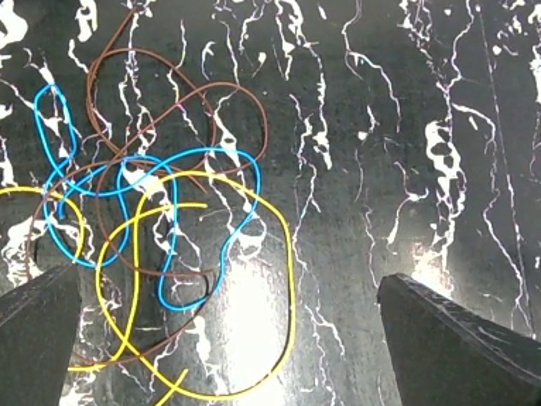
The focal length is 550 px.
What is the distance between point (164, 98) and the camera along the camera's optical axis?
370mm

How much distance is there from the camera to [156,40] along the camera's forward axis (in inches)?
14.74

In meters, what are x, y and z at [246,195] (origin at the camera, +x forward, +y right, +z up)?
(0.373, -0.017, 0.005)

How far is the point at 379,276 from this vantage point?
1.271ft

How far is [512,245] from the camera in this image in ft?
1.365

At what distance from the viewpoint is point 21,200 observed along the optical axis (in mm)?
338

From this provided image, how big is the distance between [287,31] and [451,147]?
0.484ft

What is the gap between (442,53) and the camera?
16.77 inches

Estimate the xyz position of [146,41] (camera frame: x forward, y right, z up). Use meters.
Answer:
(0.373, -0.085, 0.110)

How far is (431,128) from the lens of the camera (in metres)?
0.414

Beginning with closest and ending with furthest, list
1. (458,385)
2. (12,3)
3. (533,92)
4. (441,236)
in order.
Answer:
(458,385)
(12,3)
(441,236)
(533,92)

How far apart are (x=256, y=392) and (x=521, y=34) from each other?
1.121 feet

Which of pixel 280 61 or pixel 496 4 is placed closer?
pixel 280 61

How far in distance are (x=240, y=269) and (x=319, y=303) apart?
0.059 metres

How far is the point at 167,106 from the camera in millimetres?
369

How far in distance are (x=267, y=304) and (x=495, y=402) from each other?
28.1 cm

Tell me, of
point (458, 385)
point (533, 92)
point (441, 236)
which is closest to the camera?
point (458, 385)

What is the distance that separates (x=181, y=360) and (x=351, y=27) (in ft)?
0.868

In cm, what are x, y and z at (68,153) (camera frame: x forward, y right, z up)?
(34.9, -13.1, 3.2)

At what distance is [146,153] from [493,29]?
28.7 centimetres

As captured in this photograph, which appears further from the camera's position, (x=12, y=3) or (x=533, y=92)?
(x=533, y=92)

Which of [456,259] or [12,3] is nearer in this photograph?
[12,3]

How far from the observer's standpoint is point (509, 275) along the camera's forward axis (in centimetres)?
41.2
